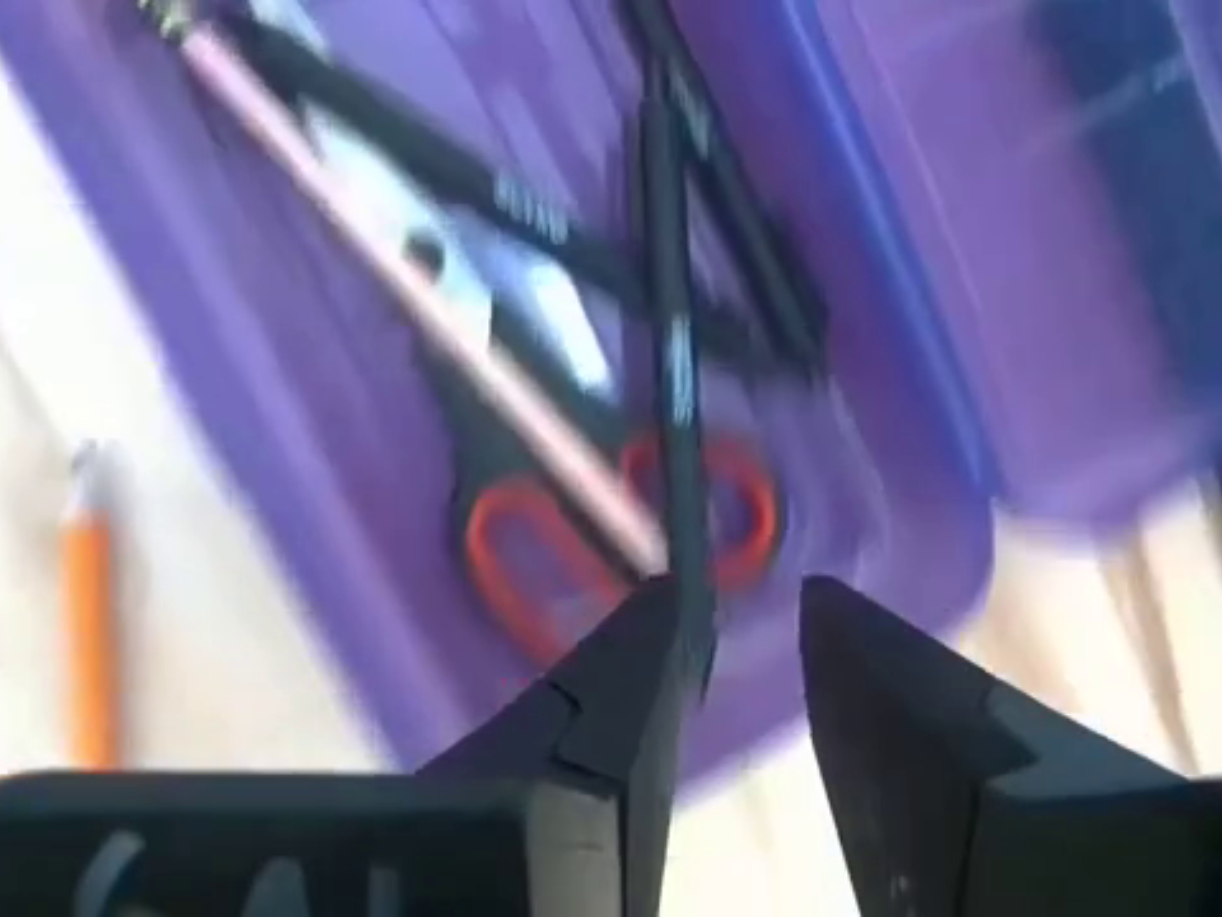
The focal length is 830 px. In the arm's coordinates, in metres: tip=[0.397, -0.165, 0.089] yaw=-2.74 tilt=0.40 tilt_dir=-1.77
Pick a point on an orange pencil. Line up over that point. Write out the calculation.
Orange pencil: at (85, 536)
Going straight down, the gripper lands at: (627, 534)
Error right in the picture ≈ -0.114 m
Error up in the picture ≈ 0.002 m
Picture right, in the arm's axes = (cos(yaw), sin(yaw)) = (cos(-2.74), sin(-2.74)) = (-0.920, -0.391)
Picture up, in the arm's axes = (-sin(yaw), cos(yaw)) = (0.391, -0.920)
Move = error right · picture right + error up · picture up = -0.114 · (-0.920, -0.391) + 0.002 · (0.391, -0.920) = (0.106, 0.043) m
Goal = tip + move = (0.397, -0.165) + (0.106, 0.043) = (0.503, -0.122) m
Length of the move = √(0.106² + 0.043²) = 0.114 m
Lined up to begin with (within 0.02 m)? 0.114 ≥ 0.02, so no
